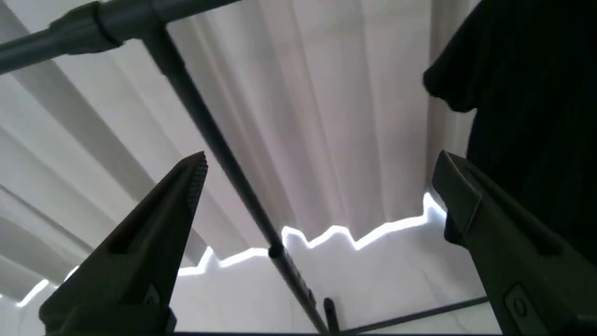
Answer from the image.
depth from camera for the surface at (285, 196)
About 109.2 centimetres
Looking at this photo, what's the depth of the surface at (340, 20)?
About 64.8 centimetres
Estimate depth: the surface at (98, 76).
About 67.2 centimetres
Tell me if the surface at (25, 236) is nearer to the camera than 200 centimetres.
Yep
The surface at (270, 26) vs the surface at (338, 122): is the first one farther from the camera?
Nope
How far apart are the surface at (98, 76) and the surface at (25, 236) in real space, point to point?
About 85.4 centimetres
Guess how far the surface at (251, 262) is from the lens.
About 123.1 centimetres
